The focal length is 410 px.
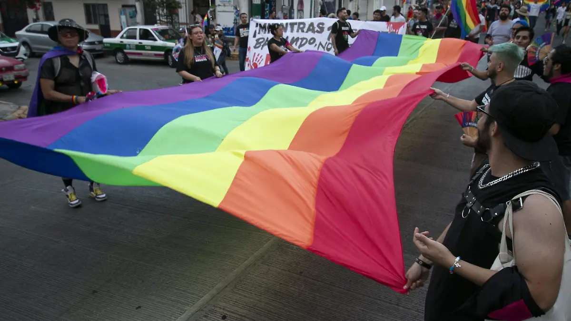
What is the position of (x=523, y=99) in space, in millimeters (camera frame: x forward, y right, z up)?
(1423, 835, 213)

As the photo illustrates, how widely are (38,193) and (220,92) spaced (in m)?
2.50

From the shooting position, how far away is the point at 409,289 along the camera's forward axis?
2004 millimetres

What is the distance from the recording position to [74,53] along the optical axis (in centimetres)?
400

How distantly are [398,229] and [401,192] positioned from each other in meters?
2.84

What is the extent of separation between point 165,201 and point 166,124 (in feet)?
5.14

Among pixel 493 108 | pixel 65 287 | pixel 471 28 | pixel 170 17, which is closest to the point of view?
pixel 493 108

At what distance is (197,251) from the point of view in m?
3.63

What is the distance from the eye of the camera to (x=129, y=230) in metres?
3.95

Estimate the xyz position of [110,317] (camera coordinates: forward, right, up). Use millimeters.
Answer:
(2801, -1210, -1083)

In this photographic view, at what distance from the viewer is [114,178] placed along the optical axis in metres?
2.66

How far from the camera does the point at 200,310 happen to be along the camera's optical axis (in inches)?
113

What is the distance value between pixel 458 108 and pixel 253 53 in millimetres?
7791

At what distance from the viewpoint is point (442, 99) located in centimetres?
404

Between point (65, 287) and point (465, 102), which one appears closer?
point (65, 287)

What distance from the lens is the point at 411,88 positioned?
4.21 m

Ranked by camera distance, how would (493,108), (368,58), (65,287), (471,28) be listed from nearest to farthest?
(493,108) → (65,287) → (368,58) → (471,28)

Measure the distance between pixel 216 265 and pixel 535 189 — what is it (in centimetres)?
261

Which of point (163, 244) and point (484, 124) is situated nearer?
point (484, 124)

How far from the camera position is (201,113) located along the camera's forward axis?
3689mm

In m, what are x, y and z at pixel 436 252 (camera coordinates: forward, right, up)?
(1.66, 0.62, -0.38)

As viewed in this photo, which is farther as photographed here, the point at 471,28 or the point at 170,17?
the point at 170,17

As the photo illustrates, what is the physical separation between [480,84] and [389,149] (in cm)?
1022
